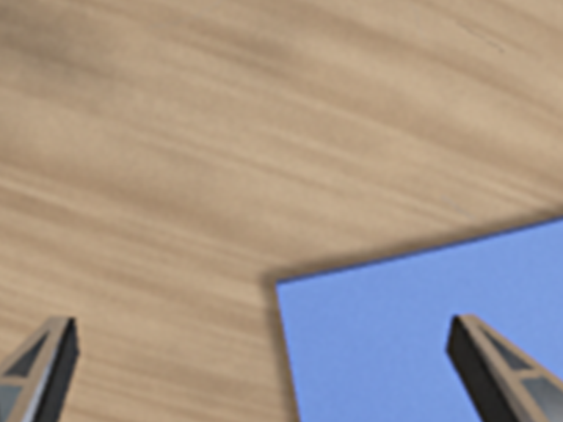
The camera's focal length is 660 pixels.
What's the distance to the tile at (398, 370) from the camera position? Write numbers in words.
Nineteen centimetres.
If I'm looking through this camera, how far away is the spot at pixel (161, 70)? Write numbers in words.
Fifteen centimetres.
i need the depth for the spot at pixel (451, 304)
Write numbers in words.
Eighteen centimetres.
